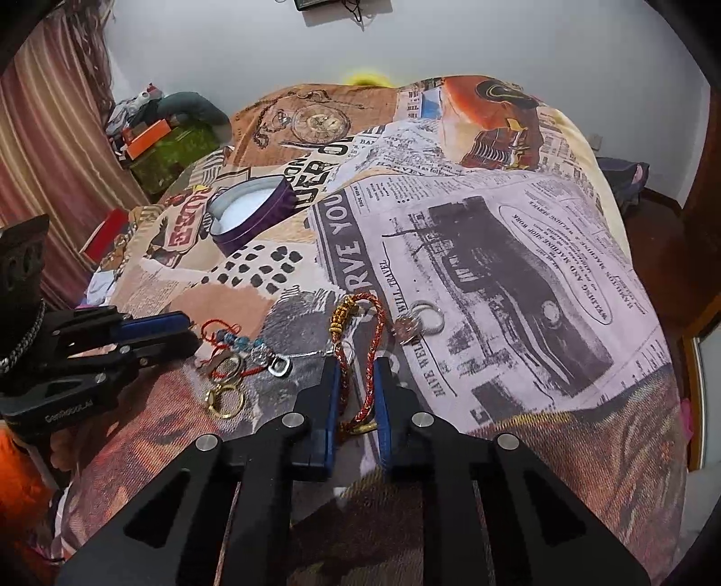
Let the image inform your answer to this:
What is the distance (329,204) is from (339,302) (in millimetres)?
96

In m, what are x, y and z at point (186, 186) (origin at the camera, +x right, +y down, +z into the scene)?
(-0.682, -0.462, 0.943)

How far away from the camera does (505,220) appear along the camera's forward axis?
19.1cm

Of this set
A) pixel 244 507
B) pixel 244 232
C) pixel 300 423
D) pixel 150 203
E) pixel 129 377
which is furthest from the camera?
pixel 150 203

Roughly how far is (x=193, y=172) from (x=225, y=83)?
0.753 metres

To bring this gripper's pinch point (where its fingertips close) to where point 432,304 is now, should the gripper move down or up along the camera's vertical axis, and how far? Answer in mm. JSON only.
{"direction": "up", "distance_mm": 33}

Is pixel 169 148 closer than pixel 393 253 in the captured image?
No

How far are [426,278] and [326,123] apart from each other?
52.3cm

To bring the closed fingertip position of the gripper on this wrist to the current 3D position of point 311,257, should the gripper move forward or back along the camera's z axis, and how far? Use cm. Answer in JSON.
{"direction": "forward", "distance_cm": 5.5}

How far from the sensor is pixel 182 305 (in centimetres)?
18.4

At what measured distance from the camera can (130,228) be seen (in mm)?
814

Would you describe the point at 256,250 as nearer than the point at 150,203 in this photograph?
Yes

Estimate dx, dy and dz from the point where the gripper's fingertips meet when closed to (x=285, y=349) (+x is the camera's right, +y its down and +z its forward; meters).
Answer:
(-0.035, -0.011, 0.009)

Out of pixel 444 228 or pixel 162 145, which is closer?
pixel 444 228

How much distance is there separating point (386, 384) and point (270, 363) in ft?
0.209

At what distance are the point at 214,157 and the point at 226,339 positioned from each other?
111.1cm

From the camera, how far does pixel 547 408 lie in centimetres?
9.6

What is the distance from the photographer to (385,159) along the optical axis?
0.257 metres

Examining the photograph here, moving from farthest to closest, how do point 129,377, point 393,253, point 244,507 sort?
point 393,253 > point 129,377 > point 244,507

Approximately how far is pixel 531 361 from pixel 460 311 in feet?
0.164

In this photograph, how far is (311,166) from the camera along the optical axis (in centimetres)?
33.1

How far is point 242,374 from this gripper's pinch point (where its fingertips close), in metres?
0.056

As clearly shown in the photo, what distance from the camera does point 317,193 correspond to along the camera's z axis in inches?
11.35

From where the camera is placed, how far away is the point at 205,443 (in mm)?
63

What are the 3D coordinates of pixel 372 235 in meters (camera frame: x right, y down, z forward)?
(0.015, -0.044, 0.193)

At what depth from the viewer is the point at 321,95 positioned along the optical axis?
0.553 m

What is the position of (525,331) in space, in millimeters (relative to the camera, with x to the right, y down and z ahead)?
(95, 18, 130)
